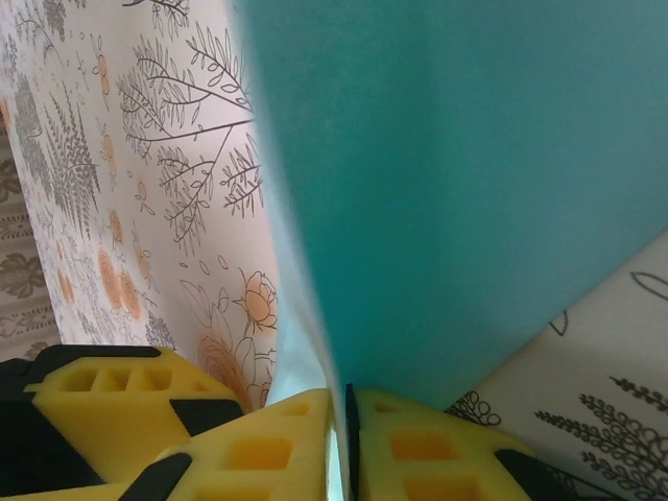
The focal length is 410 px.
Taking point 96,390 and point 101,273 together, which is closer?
point 96,390

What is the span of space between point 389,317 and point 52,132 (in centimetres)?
31.5

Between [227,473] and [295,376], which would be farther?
[295,376]

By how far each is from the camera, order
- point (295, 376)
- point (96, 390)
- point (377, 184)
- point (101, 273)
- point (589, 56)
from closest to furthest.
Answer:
point (589, 56), point (377, 184), point (295, 376), point (96, 390), point (101, 273)

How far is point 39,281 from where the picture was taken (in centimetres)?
60.9

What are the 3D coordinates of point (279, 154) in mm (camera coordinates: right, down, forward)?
(-12, -20, 88)

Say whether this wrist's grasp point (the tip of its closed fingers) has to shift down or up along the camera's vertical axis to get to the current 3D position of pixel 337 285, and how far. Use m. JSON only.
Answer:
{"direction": "up", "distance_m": 0.029}

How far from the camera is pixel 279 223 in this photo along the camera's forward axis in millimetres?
101

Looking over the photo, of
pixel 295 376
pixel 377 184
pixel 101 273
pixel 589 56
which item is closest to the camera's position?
pixel 589 56

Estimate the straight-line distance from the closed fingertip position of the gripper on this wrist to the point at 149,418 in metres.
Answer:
0.075

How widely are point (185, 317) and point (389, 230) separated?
4.99 inches

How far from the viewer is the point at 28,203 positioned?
0.481 m

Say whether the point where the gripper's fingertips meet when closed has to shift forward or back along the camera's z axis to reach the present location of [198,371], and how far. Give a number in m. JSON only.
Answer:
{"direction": "forward", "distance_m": 0.050}

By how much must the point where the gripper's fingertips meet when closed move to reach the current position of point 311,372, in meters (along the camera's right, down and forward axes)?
(-0.007, -0.006, 0.006)

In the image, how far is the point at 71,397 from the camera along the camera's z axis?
0.408 feet

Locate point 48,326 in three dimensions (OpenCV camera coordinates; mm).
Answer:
(-449, 118, 627)

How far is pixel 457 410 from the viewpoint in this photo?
0.246 feet

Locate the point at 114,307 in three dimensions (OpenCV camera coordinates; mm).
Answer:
(-146, 38, 266)

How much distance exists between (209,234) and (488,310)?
0.325 ft

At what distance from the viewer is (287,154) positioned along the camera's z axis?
0.083 meters

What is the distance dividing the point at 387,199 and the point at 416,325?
23 millimetres

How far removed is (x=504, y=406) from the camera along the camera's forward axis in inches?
2.66

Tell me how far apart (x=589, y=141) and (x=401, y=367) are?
5.0cm

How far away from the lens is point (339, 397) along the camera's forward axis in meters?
0.085

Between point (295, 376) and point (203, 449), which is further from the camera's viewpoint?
point (295, 376)

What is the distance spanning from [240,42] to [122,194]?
13.1cm

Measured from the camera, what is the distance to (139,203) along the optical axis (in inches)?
7.14
